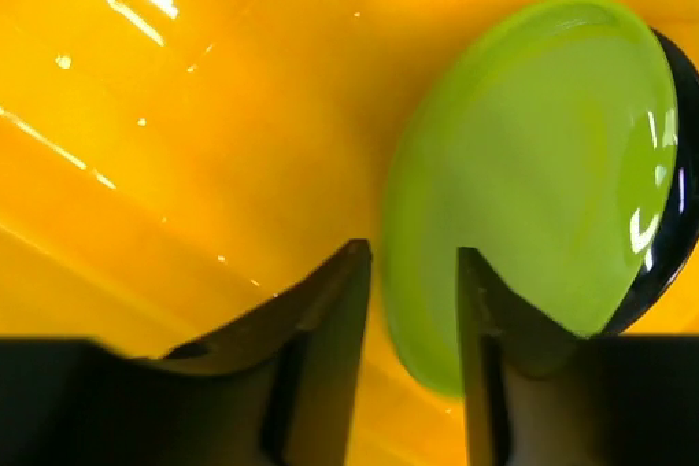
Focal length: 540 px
Input: For a robot that picked up the green plate seen at (x=536, y=158), which way would it carry it to reach the plastic bin seen at (x=210, y=76), left or right in the frame?
Output: left
Input: Which way does the plastic bin seen at (x=210, y=76) have to go in the picture to reach the green plate seen at (x=536, y=158)? Up or down?
Output: down
